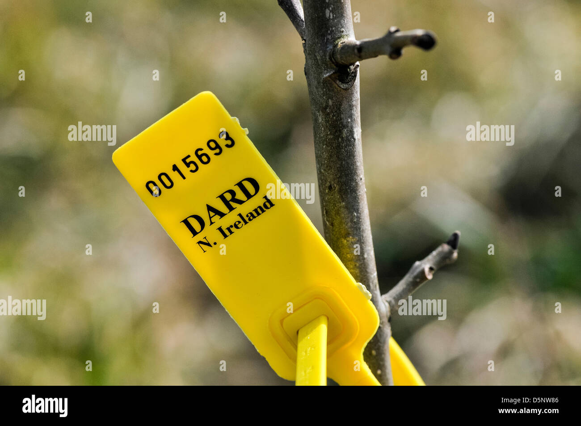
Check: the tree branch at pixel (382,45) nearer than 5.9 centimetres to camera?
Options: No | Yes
No
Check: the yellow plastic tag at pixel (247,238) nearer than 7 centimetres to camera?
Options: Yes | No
No
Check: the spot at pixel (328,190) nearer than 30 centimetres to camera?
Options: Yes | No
Yes
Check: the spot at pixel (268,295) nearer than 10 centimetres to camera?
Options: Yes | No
No
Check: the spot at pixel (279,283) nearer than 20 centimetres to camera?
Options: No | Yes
Yes
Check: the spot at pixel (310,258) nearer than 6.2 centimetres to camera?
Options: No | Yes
No
